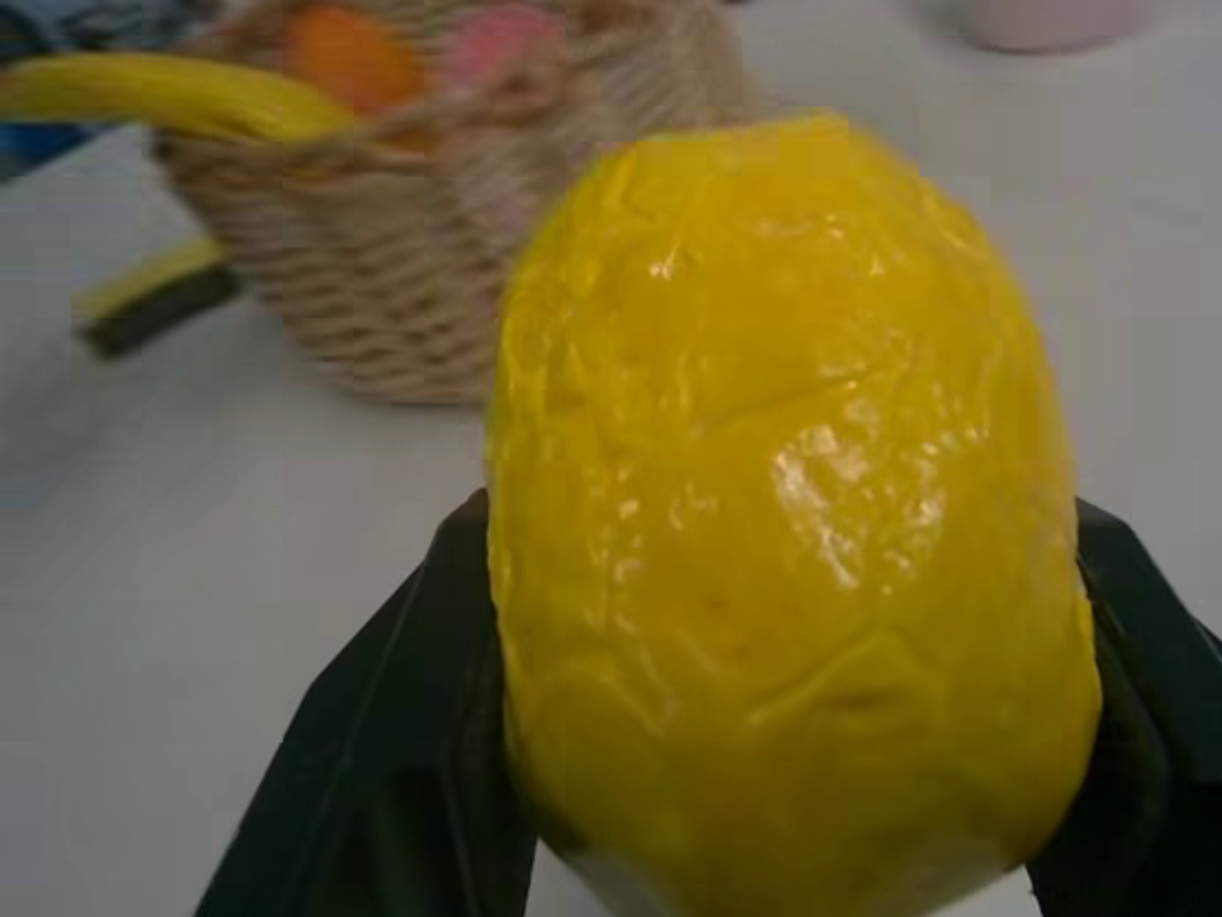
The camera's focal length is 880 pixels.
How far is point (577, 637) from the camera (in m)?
0.058
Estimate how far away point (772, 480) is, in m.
0.057
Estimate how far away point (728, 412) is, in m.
0.058
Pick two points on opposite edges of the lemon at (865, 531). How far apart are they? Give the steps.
Real size ≈ 4.2 cm
Opposite edges: (493, 577), (1072, 506)
Apparent size = √((1072 - 493)² + (577 - 506)²) = 583 px
